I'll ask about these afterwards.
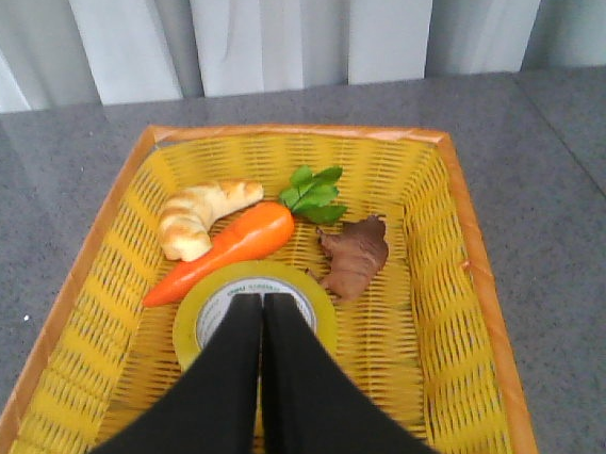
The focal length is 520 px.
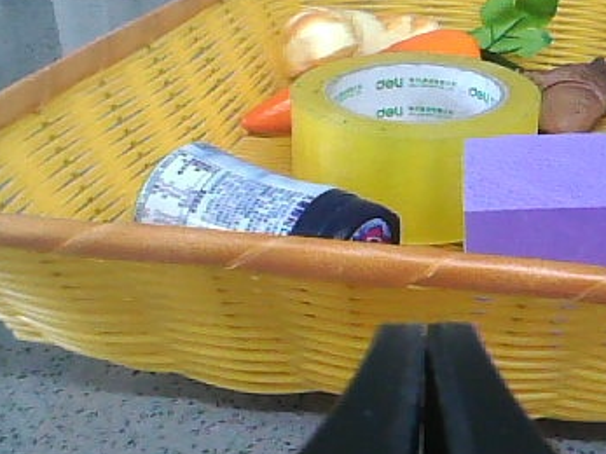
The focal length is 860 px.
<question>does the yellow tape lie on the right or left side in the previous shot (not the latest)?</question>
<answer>Left</answer>
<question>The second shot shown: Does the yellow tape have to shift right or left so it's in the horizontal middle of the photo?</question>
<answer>Left</answer>
